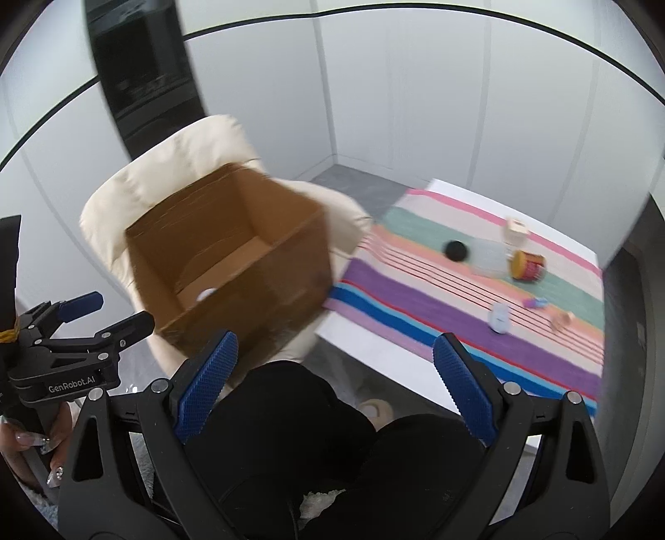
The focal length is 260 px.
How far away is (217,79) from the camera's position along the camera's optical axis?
0.79 m

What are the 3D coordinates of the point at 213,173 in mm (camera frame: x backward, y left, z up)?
(-470, 251, 184)

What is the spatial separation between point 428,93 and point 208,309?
1.22m

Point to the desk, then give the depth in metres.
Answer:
(374, 349), 0.383 metres

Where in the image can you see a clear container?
[491, 260]

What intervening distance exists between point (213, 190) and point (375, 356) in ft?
1.50

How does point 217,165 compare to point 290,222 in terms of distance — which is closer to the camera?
point 290,222

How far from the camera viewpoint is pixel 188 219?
1.590 feet

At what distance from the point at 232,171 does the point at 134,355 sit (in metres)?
1.01

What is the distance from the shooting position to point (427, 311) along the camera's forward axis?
16.24 inches

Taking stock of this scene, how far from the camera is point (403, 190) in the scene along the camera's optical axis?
139.2 centimetres

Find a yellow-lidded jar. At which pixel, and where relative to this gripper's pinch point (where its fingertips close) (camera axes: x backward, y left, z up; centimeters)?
[528,266], offset (-25.5, -37.1, 2.7)

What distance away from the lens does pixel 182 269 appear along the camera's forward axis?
0.53 m

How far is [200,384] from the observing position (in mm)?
74

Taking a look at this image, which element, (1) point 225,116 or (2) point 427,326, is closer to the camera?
(2) point 427,326

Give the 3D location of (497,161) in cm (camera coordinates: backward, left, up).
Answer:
(-94.0, -75.9, 46.5)

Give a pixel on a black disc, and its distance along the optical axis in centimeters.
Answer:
(455,250), 47.9 centimeters

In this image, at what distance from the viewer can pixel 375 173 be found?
1.51 meters

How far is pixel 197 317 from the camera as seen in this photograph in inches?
10.34

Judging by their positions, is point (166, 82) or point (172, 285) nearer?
point (172, 285)

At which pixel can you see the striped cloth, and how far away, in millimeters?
(457, 316), 398 millimeters

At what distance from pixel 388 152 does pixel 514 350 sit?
126.4 centimetres
